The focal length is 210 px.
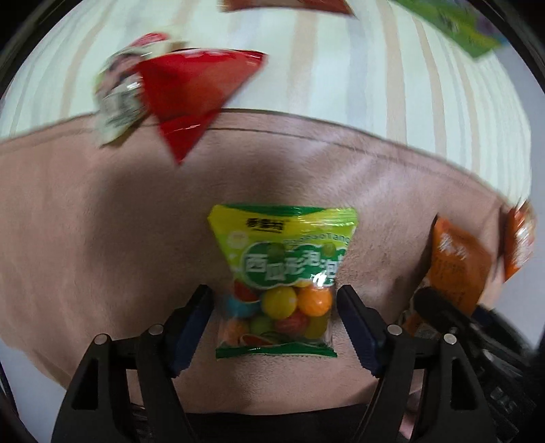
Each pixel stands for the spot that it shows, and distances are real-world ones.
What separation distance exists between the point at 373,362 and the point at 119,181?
163 mm

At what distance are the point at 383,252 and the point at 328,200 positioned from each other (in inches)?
2.01

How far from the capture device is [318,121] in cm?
10.6

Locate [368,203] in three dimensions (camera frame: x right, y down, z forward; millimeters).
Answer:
(57, -19, 117)

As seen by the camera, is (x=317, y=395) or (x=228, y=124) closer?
(x=228, y=124)

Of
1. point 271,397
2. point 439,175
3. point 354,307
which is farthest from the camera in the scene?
point 271,397

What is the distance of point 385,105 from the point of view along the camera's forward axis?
10.6cm

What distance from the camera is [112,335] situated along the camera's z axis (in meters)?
0.120

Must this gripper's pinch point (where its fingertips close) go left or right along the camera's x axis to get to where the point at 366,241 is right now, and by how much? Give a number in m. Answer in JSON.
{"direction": "right", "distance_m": 0.057}

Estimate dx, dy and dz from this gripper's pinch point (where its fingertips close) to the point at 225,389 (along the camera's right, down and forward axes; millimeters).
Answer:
(-41, 97, 10)

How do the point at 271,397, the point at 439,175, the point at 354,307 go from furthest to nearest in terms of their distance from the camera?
the point at 271,397
the point at 439,175
the point at 354,307

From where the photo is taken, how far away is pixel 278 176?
11.1cm

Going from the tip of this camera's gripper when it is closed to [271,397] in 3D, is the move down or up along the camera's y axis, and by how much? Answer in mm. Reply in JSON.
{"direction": "down", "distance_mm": 109}

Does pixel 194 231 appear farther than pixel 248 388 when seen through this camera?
No

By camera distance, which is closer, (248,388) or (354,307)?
(354,307)

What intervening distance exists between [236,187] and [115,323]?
14.0cm

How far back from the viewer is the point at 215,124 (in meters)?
0.104

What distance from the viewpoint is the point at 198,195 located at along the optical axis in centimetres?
11.0

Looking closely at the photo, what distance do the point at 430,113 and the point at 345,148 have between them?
0.090 metres

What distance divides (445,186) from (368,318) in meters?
0.123

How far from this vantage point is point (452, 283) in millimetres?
101

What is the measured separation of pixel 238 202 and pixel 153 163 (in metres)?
0.058

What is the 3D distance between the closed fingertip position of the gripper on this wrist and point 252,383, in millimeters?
90

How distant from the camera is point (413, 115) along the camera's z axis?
0.107 metres

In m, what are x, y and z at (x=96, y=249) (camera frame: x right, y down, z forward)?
(-0.125, 0.009, 0.109)

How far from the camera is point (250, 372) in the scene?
0.140m

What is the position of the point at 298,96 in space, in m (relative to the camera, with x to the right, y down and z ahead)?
(0.014, -0.081, 0.102)
